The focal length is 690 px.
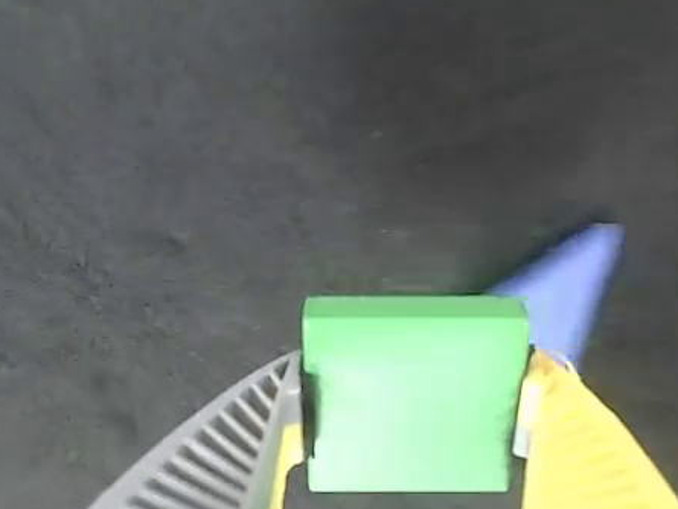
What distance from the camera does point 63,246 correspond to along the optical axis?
0.561 feet

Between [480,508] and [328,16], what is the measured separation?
0.454 feet

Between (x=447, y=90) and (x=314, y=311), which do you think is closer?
(x=314, y=311)

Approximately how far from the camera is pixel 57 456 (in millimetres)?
198

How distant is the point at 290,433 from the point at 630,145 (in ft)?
0.323

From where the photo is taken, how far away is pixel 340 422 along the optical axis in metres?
0.123

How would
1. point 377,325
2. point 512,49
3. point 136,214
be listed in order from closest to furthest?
point 377,325, point 512,49, point 136,214

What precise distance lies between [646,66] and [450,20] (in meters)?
0.042

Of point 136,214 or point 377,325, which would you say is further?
point 136,214

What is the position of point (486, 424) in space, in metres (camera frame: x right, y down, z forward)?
(0.026, 0.030, 0.121)

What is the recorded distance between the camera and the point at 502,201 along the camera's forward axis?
0.158 metres

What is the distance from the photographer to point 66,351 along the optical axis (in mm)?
184

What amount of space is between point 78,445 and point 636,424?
15.3 centimetres

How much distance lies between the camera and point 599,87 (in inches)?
5.77

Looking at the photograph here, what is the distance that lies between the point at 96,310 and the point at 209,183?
0.154ft

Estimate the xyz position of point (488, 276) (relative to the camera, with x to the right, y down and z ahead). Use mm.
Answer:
(36, 5, 167)

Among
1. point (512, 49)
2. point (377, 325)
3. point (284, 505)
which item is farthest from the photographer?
point (284, 505)

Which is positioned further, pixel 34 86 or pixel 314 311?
pixel 34 86

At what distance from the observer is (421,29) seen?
14.4 centimetres

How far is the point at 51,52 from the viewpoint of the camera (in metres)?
0.150

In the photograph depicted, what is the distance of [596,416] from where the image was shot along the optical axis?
0.348 ft

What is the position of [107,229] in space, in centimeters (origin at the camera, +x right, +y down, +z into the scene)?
(-5.5, -0.6, 16.8)

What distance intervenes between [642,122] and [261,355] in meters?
0.106
